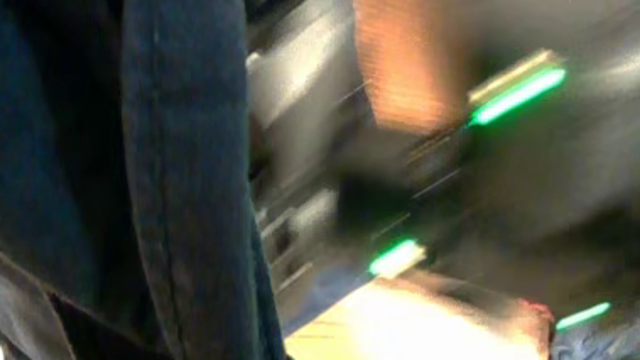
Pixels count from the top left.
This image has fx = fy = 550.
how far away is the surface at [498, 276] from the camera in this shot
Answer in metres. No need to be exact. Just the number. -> 0.17
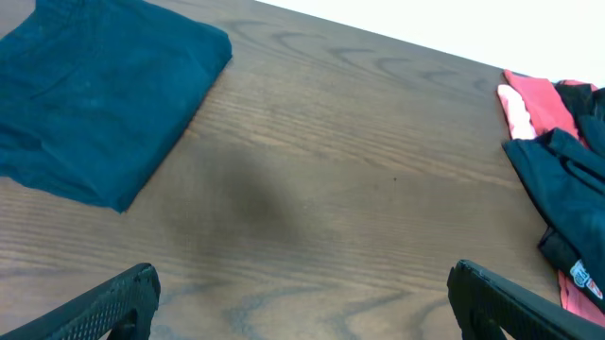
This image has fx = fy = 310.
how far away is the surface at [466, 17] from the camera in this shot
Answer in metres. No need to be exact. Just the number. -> 0.61
